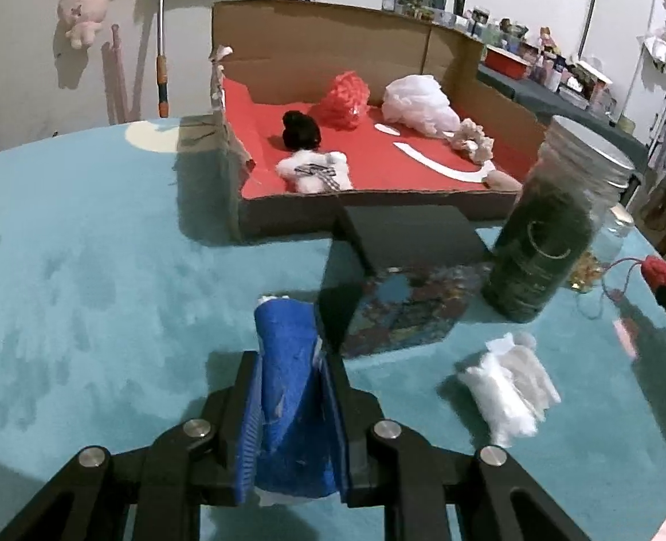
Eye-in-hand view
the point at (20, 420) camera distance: 10.6 cm
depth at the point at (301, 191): 25.0 cm
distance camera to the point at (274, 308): 12.9 cm
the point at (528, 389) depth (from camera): 15.9 cm
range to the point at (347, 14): 34.0 cm
